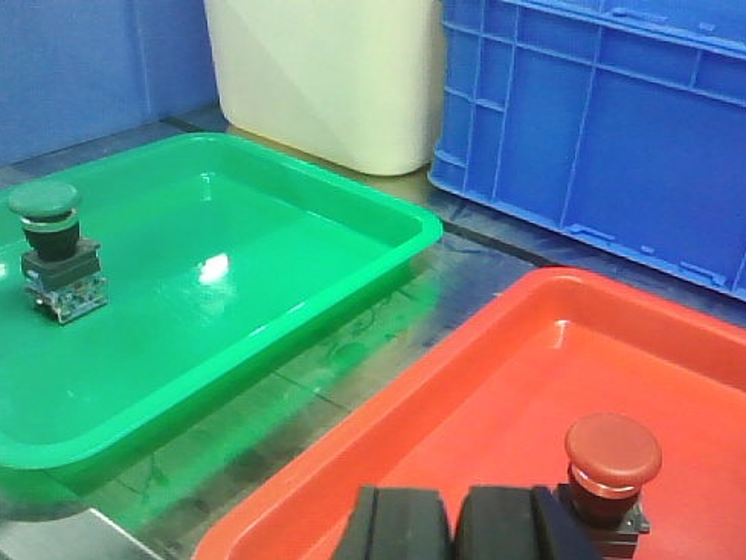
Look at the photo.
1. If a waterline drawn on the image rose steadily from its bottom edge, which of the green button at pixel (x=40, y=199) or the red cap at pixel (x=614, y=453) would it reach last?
the green button
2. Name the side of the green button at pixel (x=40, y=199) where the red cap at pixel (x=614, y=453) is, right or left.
right
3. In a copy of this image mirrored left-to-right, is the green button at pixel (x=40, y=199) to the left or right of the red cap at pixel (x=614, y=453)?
right
